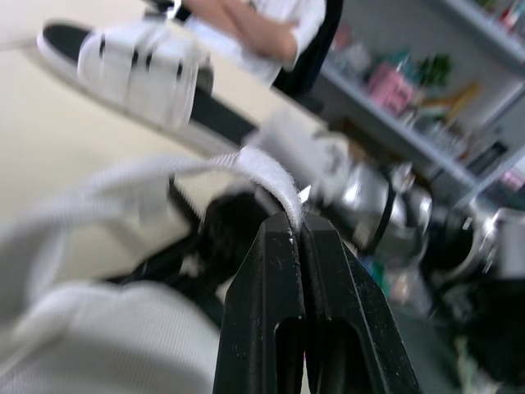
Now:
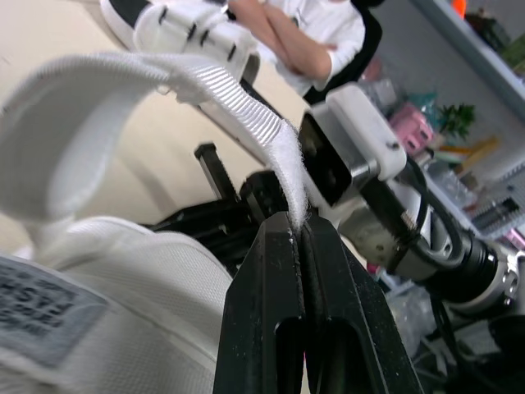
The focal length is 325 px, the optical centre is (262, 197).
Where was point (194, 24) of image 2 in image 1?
[135, 51]
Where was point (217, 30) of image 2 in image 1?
[160, 52]
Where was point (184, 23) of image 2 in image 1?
[126, 51]
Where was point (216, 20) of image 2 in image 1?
[157, 40]
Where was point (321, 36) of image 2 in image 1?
[281, 15]
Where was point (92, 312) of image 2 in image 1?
out of view
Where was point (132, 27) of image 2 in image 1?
[75, 63]
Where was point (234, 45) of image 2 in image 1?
[180, 64]
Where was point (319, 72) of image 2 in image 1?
[285, 52]
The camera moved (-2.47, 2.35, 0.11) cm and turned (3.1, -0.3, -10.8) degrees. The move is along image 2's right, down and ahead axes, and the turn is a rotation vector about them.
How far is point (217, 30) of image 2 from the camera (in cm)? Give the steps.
Match in image 1: (160, 52)
Lens distortion: small
With the camera's turn undone = (160, 52) rotated by (-3.1, 0.3, 10.8) degrees = (191, 57)
Disparity in y = 57 − 30 = 27 px
Pixels from centre = 57 − 197 = -140 px
Depth = (focal length × move down − pixels from centre × move ahead) ÷ disparity = (325 × 2.35 − (-140) × 0.11) ÷ 27 = (763.75 − (-15.4)) ÷ 27 = 779.15 ÷ 27 = 28.9 cm
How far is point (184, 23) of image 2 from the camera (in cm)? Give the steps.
Match in image 1: (126, 51)
Lens distortion: small
With the camera's turn undone = (126, 51) rotated by (-3.1, 0.3, 10.8) degrees = (159, 50)
Disparity in y = 50 − 23 = 27 px
Pixels from centre = 50 − 197 = -147 px
Depth = (focal length × move down − pixels from centre × move ahead) ÷ disparity = (325 × 2.35 − (-147) × 0.11) ÷ 27 = (763.75 − (-16.17)) ÷ 27 = 779.92 ÷ 27 = 28.9 cm
